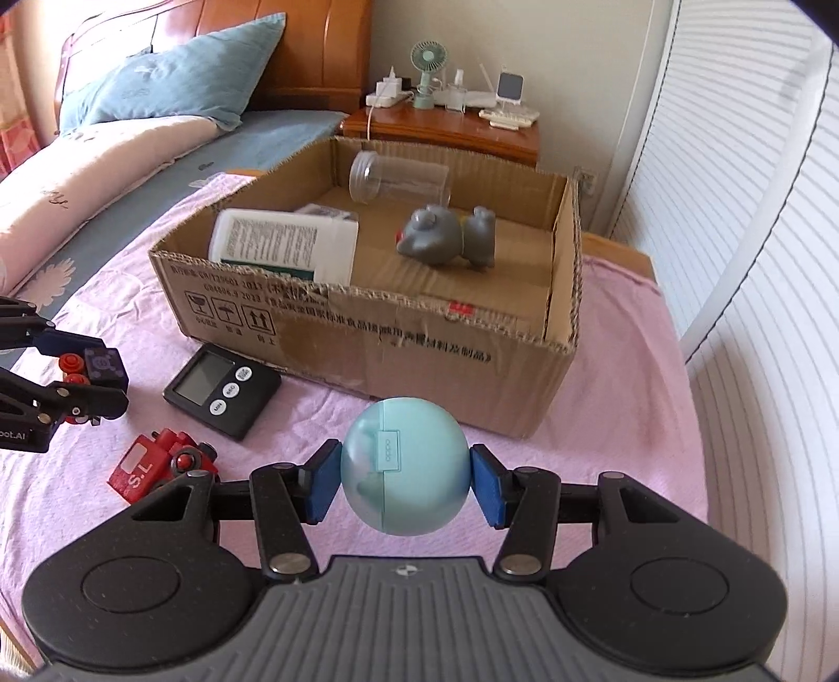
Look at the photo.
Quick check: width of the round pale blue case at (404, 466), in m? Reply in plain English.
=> The breadth of the round pale blue case at (404, 466) is about 0.041 meters.
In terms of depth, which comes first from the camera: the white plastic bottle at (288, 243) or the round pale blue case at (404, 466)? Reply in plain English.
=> Of the white plastic bottle at (288, 243) and the round pale blue case at (404, 466), the shallower in depth is the round pale blue case.
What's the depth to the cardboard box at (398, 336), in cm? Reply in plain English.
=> Measured from the camera, the cardboard box at (398, 336) is 18.2 centimeters away.
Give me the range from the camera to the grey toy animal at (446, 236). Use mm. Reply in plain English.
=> Seen from the camera, the grey toy animal at (446, 236) lies at a depth of 260 millimeters.
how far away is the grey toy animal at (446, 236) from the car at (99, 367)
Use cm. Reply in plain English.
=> The car at (99, 367) and the grey toy animal at (446, 236) are 24.9 centimeters apart.
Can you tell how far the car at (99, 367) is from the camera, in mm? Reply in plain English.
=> Looking through the camera, the car at (99, 367) is about 190 millimeters away.
